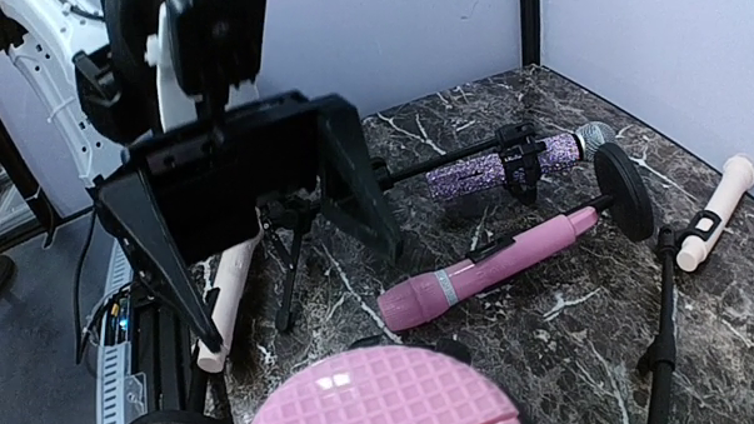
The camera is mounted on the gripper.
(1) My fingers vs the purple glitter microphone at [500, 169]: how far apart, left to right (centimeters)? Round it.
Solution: My estimate is 12 centimeters right.
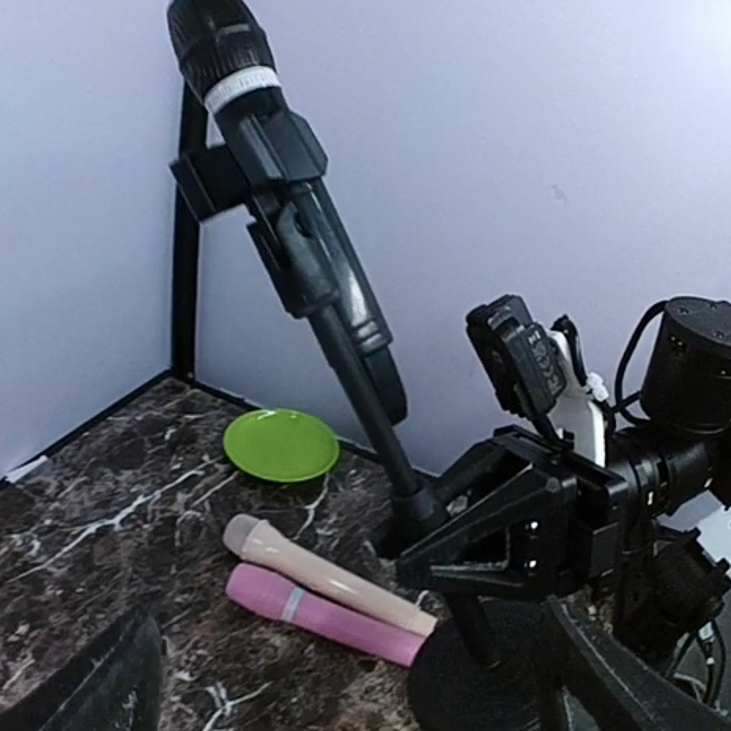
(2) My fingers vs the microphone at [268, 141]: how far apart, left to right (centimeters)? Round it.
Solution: My estimate is 3 centimeters left.
